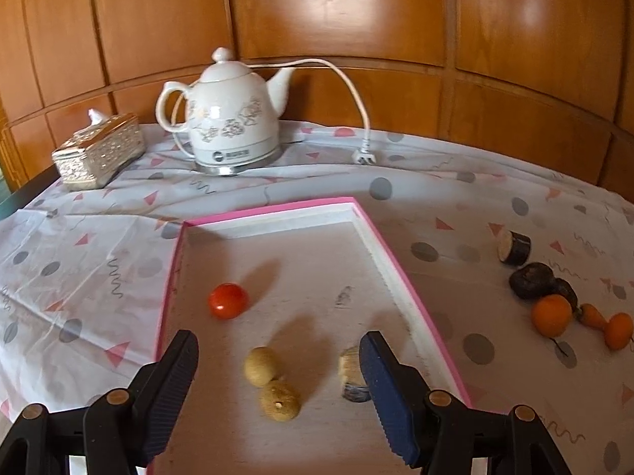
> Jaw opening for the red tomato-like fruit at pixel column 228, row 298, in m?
0.030 metres
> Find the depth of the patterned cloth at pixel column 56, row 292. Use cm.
29.2 centimetres
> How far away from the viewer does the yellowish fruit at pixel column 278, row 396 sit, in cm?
16.7 centimetres
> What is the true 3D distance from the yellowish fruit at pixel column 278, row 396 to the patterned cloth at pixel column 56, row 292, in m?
0.287 metres
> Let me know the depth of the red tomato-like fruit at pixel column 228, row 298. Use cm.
23.6 centimetres
